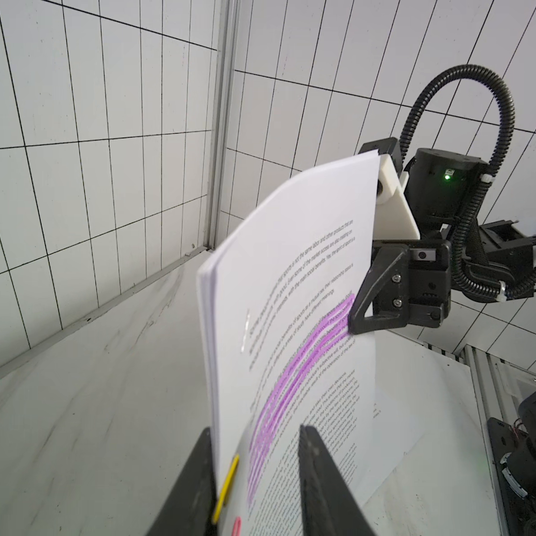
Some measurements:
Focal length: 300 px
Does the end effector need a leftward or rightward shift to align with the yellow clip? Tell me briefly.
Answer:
I'm going with left.
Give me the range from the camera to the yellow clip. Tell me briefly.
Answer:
0.079 m, roughly.
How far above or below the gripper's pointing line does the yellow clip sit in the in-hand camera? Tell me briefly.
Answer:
I'd say 0.002 m down.
